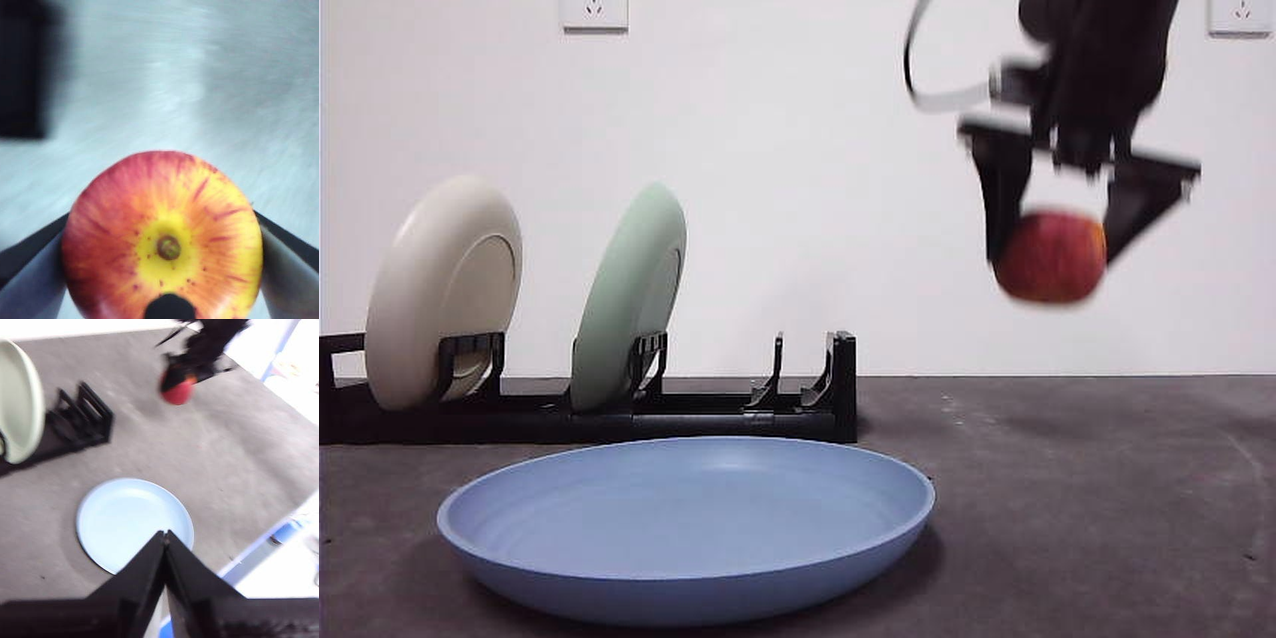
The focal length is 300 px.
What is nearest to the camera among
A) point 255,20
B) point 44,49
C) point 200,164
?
point 200,164

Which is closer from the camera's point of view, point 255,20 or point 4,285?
point 4,285

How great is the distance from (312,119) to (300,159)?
0.110 feet

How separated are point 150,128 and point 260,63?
0.103 meters

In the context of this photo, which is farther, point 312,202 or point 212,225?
point 312,202

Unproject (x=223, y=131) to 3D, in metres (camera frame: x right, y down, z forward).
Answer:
(0.054, -0.023, 0.249)

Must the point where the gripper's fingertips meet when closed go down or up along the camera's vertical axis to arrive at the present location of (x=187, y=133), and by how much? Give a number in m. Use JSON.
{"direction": "up", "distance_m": 0.048}

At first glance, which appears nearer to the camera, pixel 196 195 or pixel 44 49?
pixel 196 195

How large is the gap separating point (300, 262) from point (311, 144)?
173mm

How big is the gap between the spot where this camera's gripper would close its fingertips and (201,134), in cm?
13.2

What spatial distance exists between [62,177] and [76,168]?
16mm

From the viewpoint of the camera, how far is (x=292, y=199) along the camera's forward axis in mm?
246

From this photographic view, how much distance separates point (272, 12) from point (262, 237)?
20.0 centimetres

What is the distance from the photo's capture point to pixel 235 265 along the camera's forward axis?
0.294 ft

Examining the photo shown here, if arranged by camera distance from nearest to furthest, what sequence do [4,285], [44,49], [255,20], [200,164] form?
[4,285]
[200,164]
[255,20]
[44,49]

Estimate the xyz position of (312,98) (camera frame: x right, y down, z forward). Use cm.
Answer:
(12.1, -4.8, 23.6)

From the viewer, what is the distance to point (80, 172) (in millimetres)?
272

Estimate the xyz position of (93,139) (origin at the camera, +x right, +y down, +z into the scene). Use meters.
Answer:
(-0.058, -0.018, 0.267)

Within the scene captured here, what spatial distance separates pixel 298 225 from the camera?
24.7 centimetres

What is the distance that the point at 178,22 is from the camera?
24.6cm

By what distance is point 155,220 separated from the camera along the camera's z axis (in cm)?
9.0

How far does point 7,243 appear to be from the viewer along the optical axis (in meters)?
0.291

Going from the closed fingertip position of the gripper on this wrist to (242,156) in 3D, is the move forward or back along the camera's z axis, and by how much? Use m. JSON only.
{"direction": "forward", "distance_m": 0.115}

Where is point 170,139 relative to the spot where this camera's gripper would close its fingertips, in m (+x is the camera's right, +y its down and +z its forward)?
(0.007, -0.042, 0.123)

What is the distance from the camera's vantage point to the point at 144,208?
9.1 centimetres

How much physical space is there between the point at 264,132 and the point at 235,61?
0.063 meters

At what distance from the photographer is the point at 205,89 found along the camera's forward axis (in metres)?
0.248
